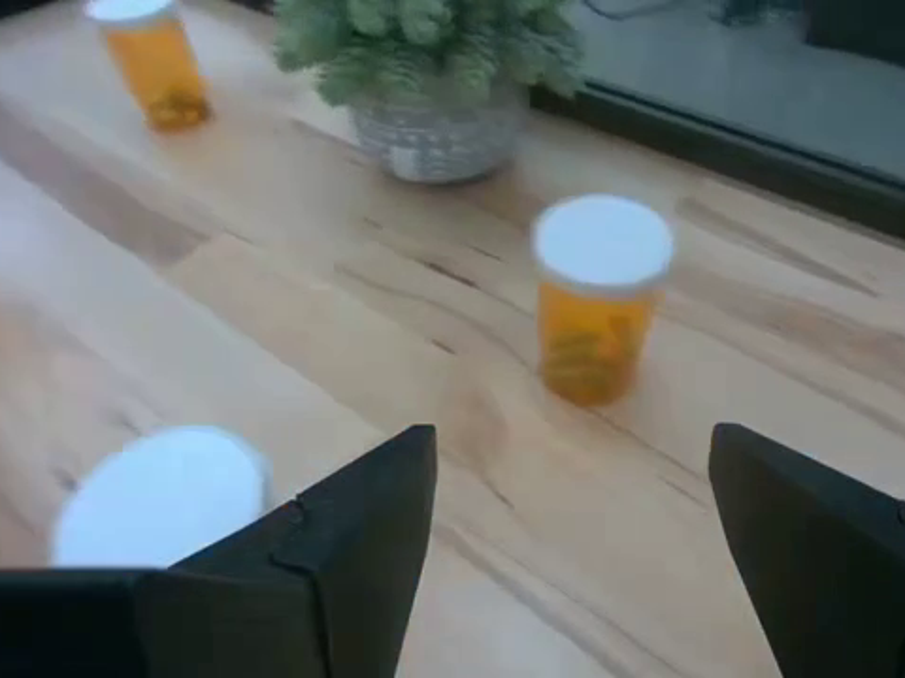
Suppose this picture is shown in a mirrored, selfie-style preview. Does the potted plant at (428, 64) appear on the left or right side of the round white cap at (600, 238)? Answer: right
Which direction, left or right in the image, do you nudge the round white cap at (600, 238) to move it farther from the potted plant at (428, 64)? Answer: right
